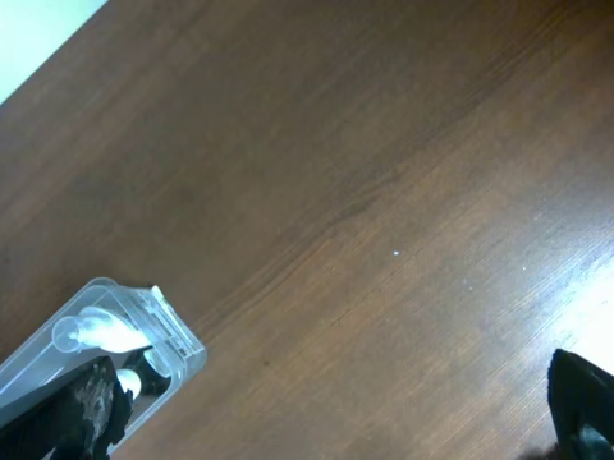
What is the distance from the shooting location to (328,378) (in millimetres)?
452

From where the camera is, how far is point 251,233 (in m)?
0.479

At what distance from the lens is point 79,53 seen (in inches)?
21.07

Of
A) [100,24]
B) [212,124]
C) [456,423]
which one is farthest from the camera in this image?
[100,24]

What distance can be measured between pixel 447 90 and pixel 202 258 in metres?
0.338

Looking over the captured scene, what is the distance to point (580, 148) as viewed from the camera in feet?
1.418

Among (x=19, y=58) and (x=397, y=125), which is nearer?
(x=397, y=125)

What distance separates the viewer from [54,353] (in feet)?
1.443

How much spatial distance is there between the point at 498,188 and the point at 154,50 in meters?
0.443

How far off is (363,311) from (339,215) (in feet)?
0.357

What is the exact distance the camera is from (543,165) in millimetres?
436

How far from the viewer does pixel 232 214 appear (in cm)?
48.4

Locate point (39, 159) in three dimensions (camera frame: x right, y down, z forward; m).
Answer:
(-0.339, -0.090, 0.530)

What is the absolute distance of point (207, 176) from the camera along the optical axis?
49.3 cm

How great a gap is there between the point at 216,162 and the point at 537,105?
366mm

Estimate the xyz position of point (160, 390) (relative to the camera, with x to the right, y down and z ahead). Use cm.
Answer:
(-14.8, 16.3, 42.3)

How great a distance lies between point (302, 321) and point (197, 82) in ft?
1.024

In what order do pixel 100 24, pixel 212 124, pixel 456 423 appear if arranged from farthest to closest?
pixel 100 24 → pixel 212 124 → pixel 456 423

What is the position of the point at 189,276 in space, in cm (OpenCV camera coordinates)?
(-13.5, 5.4, 48.5)

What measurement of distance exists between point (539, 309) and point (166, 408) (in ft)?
1.387

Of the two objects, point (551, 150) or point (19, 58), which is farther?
point (19, 58)

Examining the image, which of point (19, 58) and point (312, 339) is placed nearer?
point (312, 339)

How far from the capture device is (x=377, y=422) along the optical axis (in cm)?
44.0
